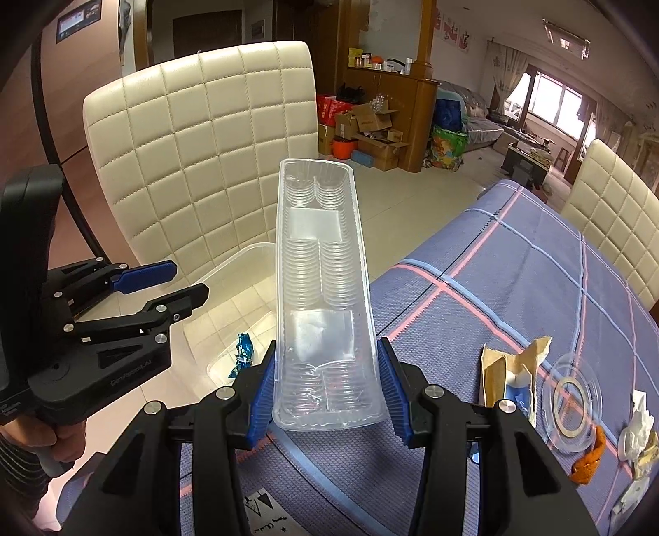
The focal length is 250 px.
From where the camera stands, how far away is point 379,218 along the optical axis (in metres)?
1.545

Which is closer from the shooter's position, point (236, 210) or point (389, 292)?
point (389, 292)

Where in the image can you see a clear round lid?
[573, 400]

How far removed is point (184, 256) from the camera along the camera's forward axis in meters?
0.400

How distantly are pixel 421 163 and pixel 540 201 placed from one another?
195.6 centimetres

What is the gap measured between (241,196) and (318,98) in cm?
213.5

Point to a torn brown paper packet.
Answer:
(511, 371)

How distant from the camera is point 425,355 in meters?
0.155

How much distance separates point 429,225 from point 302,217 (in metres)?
1.559

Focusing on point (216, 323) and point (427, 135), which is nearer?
point (216, 323)

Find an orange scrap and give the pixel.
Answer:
[589, 458]

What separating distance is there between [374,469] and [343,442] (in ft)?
0.078

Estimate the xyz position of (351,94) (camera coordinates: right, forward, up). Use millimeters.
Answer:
(196, 1791, 1635)

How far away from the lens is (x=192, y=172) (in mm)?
327

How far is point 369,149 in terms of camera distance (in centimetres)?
196.4

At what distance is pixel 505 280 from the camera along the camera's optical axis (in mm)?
202

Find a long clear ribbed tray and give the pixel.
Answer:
[319, 268]

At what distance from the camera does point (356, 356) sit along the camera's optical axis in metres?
0.121

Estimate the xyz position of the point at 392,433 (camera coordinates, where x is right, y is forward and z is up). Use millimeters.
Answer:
(36, 122, -87)

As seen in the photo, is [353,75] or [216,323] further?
[353,75]

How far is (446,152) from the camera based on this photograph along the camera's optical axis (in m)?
2.030

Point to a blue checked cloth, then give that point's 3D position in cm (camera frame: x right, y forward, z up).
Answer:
[515, 268], at (19.5, 21.3, 1.2)
